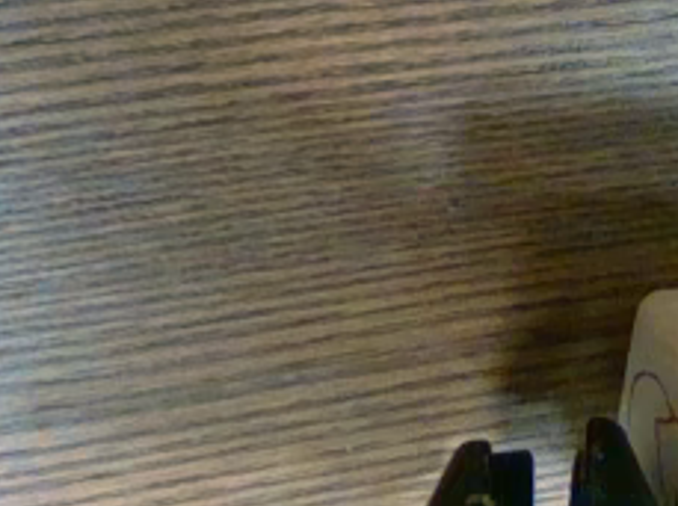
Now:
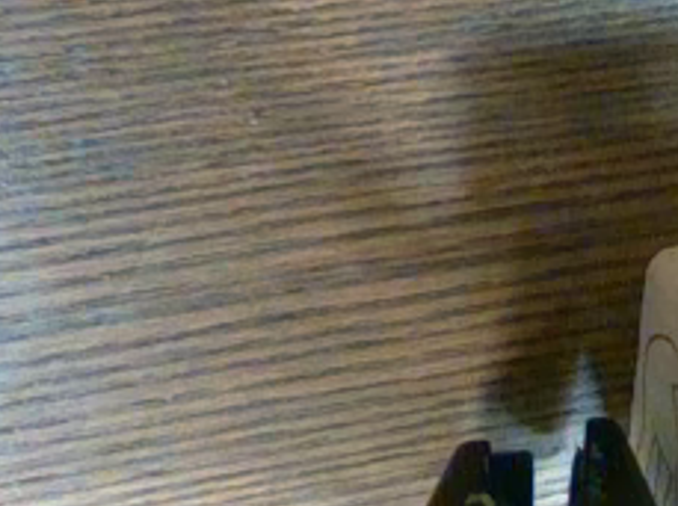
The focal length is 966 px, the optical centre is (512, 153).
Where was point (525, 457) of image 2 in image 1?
on the gripper
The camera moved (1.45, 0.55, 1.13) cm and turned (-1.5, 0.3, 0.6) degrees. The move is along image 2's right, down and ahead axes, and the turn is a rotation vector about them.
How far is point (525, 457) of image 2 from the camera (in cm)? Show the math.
In image 1: it moves with the camera, so can't triangulate
Depth: about 9.6 cm
